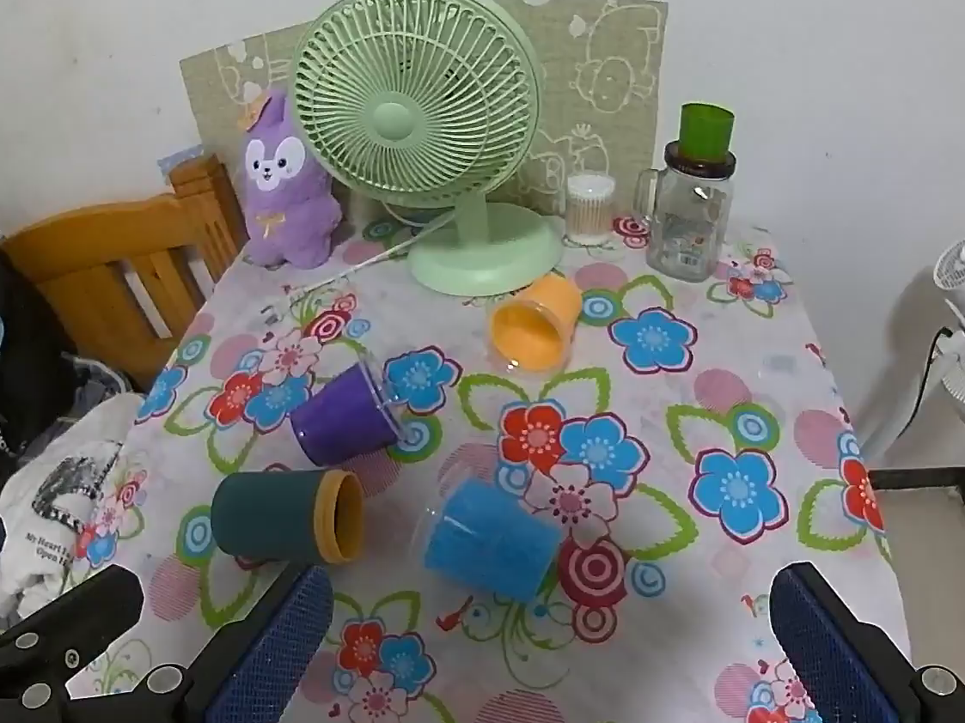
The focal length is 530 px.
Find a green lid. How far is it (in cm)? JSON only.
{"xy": [705, 124], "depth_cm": 42.8}
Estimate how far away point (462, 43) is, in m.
0.306
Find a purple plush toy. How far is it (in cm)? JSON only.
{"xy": [289, 206], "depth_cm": 52.7}
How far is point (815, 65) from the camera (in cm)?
46.5
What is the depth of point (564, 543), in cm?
36.5
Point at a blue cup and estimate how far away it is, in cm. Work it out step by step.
Position in the image: (479, 539)
Endpoints: (429, 511), (546, 571)
Span in the image = √((546 - 429)² + (571 - 511)²) = 131 px
Actual span ≈ 7.8 cm
Depth = focal length × actual span / span in the image = 530 × 7.8 / 131 = 31.6 cm
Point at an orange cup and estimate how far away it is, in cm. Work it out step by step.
Position in the image: (528, 326)
Endpoints: (519, 370), (547, 274)
Span in the image = √((547 - 519)² + (370 - 274)²) = 100 px
Actual span ≈ 9.1 cm
Depth = focal length × actual span / span in the image = 530 × 9.1 / 100 = 48.2 cm
